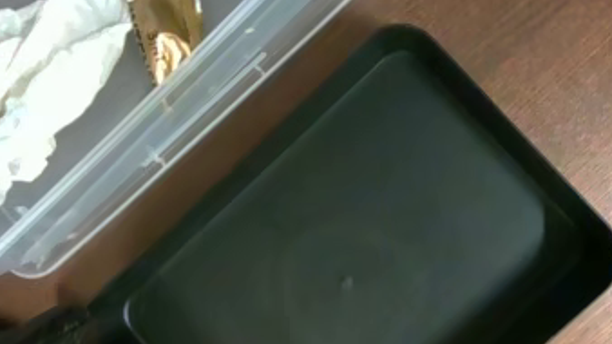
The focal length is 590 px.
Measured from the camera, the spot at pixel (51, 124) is 0.36m away.
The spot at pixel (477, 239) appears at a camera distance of 0.35m.
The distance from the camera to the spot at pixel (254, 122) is 0.37m.
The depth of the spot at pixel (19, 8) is 0.40m.
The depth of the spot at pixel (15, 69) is 0.35m.
